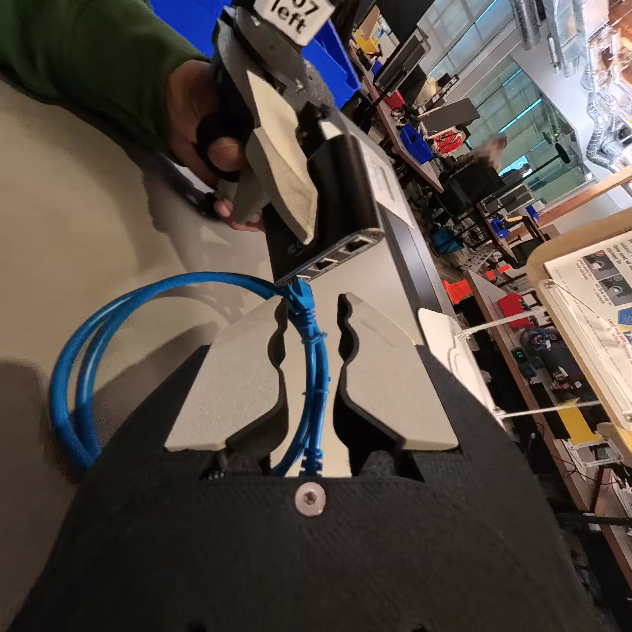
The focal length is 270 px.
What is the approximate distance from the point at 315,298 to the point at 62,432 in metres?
0.214

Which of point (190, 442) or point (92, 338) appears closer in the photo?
point (190, 442)

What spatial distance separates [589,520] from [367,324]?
165.9cm

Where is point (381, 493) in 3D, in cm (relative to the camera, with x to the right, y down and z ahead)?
(1.2, 3.4, 5.1)

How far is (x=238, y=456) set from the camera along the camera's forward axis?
0.060 metres

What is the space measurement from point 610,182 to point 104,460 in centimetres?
756.7

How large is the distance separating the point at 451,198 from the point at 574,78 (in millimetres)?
4340

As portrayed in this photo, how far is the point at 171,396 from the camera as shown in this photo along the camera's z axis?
7.5 cm

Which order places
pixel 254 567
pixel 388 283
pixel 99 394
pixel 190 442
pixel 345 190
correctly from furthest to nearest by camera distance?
pixel 388 283 → pixel 99 394 → pixel 345 190 → pixel 190 442 → pixel 254 567

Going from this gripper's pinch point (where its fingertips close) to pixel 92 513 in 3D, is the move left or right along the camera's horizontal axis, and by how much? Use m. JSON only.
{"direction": "left", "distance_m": 0.042}

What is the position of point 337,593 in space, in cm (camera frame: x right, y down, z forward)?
(0.3, 4.1, 3.9)

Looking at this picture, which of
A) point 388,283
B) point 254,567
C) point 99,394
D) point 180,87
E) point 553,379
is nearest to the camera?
point 254,567

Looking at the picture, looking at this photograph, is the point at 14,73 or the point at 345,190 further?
the point at 14,73

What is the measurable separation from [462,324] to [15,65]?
357.3 centimetres

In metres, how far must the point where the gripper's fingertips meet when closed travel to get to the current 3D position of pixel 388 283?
0.301

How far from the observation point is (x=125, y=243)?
0.181 metres

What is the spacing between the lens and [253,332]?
0.100m

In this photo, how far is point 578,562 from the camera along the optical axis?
5.604ft

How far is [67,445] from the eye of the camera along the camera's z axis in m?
0.119

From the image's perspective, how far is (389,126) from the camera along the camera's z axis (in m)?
2.103

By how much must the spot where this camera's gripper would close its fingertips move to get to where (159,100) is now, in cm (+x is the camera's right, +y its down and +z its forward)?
(-10.7, -14.0, 3.9)

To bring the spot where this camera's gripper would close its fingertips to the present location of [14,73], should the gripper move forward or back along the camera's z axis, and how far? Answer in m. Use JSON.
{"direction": "forward", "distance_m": 0.034}

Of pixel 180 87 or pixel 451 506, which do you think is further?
pixel 180 87

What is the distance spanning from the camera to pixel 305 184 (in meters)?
0.124

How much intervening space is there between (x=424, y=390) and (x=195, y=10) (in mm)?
454

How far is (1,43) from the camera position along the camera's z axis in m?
0.160

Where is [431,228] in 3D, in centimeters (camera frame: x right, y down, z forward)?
(174.2, -132.8, 401.4)
